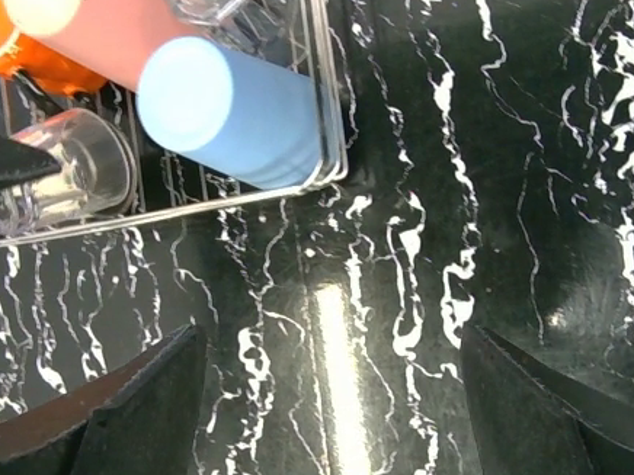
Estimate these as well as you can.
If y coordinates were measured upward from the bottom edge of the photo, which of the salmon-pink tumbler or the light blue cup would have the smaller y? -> the light blue cup
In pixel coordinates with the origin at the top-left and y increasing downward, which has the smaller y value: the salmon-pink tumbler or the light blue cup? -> the salmon-pink tumbler
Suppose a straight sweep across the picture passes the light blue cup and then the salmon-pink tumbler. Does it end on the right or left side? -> left
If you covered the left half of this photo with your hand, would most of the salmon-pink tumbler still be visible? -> no
